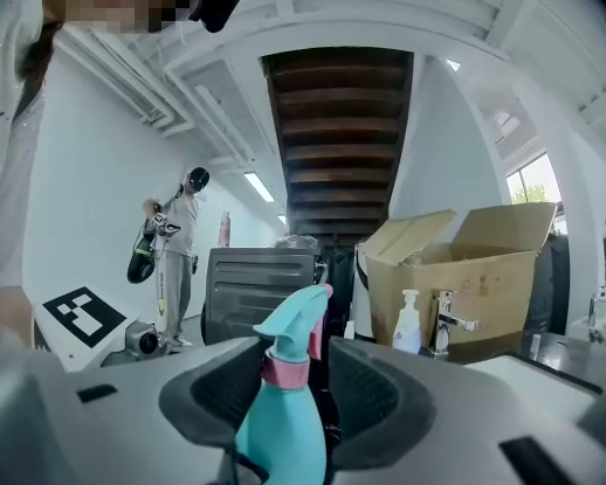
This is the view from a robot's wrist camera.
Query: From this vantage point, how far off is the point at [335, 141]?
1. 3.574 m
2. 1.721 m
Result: 2
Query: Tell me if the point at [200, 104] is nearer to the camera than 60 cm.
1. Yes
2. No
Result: 2
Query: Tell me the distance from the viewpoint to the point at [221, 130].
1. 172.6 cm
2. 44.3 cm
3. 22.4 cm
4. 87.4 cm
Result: 1
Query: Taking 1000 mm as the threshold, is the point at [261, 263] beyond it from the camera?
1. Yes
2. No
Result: 2
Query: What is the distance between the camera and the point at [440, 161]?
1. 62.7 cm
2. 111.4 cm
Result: 2
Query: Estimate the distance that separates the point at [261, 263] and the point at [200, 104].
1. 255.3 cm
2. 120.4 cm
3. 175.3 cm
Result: 3
